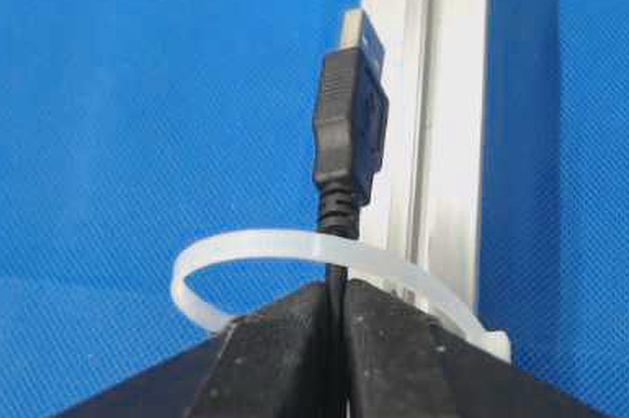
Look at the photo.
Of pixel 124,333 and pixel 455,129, pixel 124,333 is lower.
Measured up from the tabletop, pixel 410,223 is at 2.3 centimetres.
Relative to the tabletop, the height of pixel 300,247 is 7.9 centimetres.
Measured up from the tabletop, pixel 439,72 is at 2.4 centimetres.
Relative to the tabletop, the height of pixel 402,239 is 2.4 centimetres.
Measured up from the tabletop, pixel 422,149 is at 2.4 centimetres.
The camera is 22.0 centimetres above the tabletop.
